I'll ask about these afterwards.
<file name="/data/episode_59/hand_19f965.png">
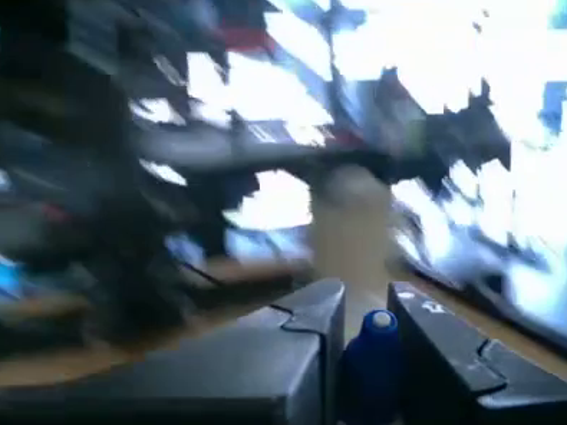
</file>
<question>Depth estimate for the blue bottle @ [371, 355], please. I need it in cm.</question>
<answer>The range from the camera to the blue bottle @ [371, 355] is 9 cm.</answer>
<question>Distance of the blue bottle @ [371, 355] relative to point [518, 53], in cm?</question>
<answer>The distance of point [518, 53] from the blue bottle @ [371, 355] is about 361 cm.</answer>
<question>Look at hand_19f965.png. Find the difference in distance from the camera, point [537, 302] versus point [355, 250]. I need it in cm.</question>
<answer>Taking point [355, 250] as the reference, point [537, 302] is farther away by 192 cm.</answer>
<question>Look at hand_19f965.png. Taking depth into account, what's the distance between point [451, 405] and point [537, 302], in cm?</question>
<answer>distance from point [451, 405] to point [537, 302] is roughly 272 cm</answer>
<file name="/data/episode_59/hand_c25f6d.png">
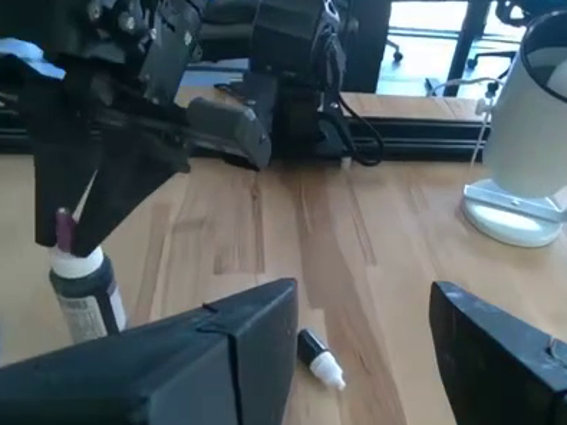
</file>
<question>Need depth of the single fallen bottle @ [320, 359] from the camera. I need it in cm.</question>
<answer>The distance between the lens and the single fallen bottle @ [320, 359] is 32 cm.</answer>
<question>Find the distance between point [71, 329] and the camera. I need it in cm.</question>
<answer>Judging by eye, point [71, 329] is 31 cm from the camera.</answer>
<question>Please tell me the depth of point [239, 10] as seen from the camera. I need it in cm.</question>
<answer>The image puts point [239, 10] at a depth of 68 cm.</answer>
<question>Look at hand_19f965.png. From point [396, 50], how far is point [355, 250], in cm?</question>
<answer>The distance separating point [396, 50] and point [355, 250] is roughly 263 cm.</answer>
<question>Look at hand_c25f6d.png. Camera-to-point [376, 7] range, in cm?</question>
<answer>Point [376, 7] lies at roughly 80 cm from the camera.</answer>
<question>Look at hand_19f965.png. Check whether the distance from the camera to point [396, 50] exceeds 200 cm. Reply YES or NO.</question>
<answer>YES.</answer>
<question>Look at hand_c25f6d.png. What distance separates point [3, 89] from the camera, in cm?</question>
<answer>Seen from the camera, point [3, 89] lies at a depth of 25 cm.</answer>
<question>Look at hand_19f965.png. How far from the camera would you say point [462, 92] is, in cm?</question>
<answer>Relative to the camera, point [462, 92] sits at a depth of 302 cm.</answer>
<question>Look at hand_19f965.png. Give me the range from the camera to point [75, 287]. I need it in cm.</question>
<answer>Point [75, 287] is at a depth of 67 cm.</answer>
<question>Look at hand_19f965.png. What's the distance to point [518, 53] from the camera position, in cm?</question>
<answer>The camera depth at point [518, 53] is 311 cm.</answer>
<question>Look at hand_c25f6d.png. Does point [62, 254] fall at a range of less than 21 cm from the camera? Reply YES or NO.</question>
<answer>NO.</answer>
